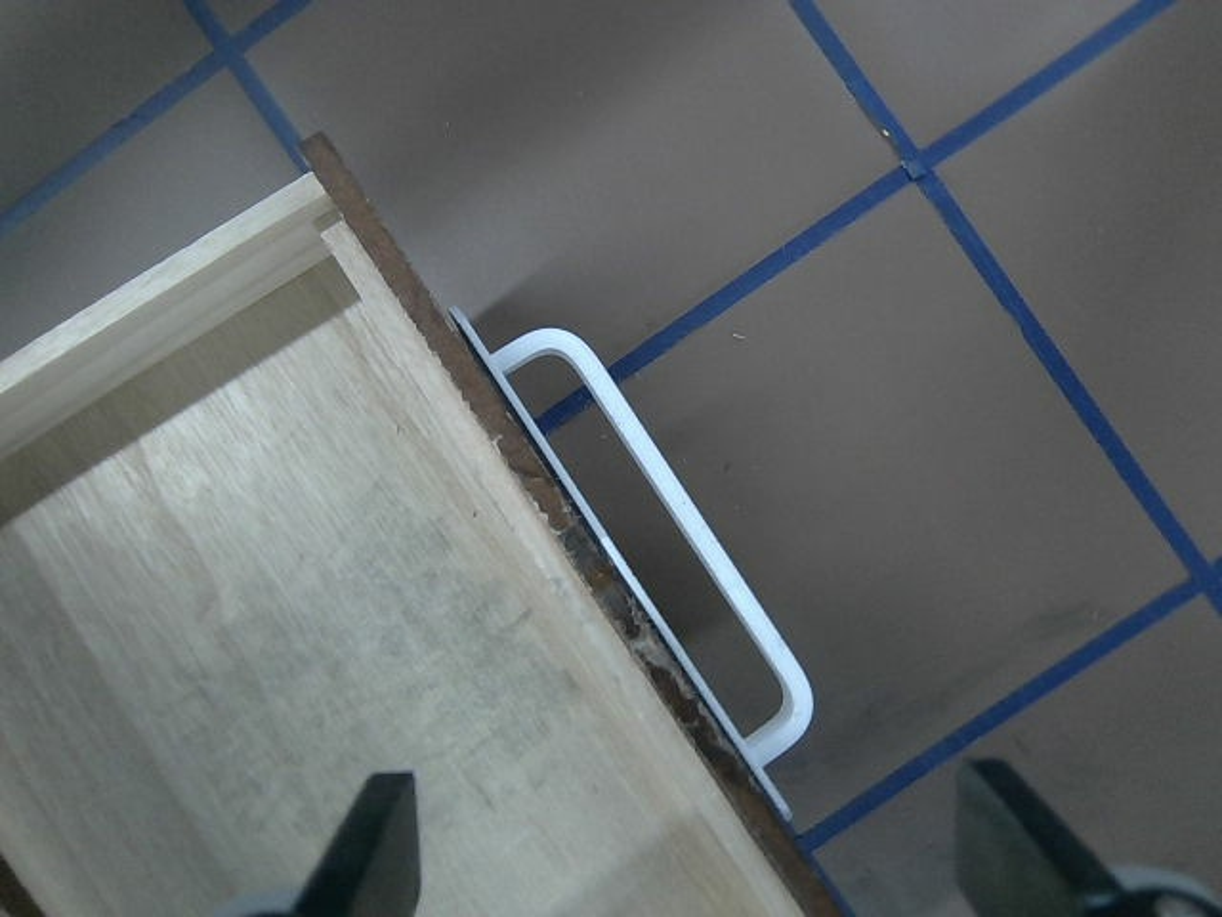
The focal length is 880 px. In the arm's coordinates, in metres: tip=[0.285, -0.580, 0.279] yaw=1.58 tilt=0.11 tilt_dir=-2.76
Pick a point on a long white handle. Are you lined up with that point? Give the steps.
Long white handle: pixel (783, 730)
Going straight down, the gripper lands at: (670, 651)
Gap right in the picture: about 0.039 m
Gap up in the picture: about -0.034 m
Picture right, in the arm's axes = (cos(yaw), sin(yaw)) = (cos(1.58), sin(1.58)) = (-0.009, 1.000)
Picture up, in the arm's axes = (-sin(yaw), cos(yaw)) = (-1.000, -0.009)
Move = gap right * picture right + gap up * picture up = 0.039 * (-0.009, 1.000) + (-0.034) * (-1.000, -0.009) = (0.034, 0.039) m
New position = tip + move = (0.285, -0.580) + (0.034, 0.039) = (0.319, -0.541) m
Distance to move = sqrt(0.034^2 + 0.039^2) = 0.052 m
Lined up (within 0.02 m)? 0.052 >= 0.02, so no
